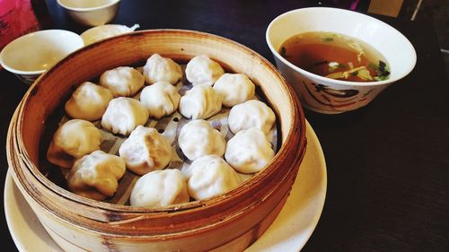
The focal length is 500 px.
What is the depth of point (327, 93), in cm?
42.9
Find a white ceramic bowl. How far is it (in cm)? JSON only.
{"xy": [343, 25], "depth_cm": 50.6}
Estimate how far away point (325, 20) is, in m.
0.506
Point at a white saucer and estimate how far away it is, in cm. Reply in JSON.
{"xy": [270, 240], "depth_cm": 36.0}
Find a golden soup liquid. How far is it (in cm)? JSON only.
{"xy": [335, 56], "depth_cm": 49.3}
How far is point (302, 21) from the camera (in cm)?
50.4
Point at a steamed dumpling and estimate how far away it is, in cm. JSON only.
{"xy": [96, 175], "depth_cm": 35.6}
